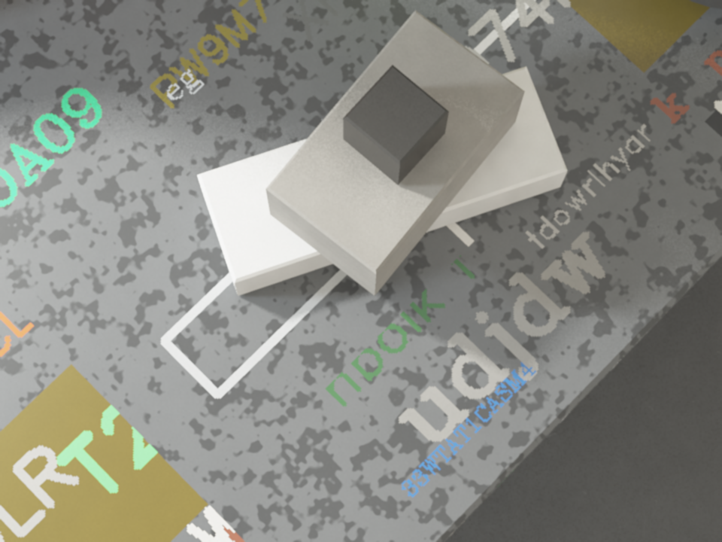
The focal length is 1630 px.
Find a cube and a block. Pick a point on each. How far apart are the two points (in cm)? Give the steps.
Cube: pixel (395, 124), depth ≈ 51.2 cm
Block: pixel (364, 197), depth ≈ 53.1 cm
Gap in the image plane ≈ 2.4 cm
Depth gap = 53.1 − 51.2 = 1.9 cm
Straight-line distance = √(gap in the image plane² + depth gap²) = √(2.4² + 1.9²) = 3.1 cm
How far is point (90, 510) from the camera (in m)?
0.56
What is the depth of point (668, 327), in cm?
147.8
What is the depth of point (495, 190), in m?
0.57
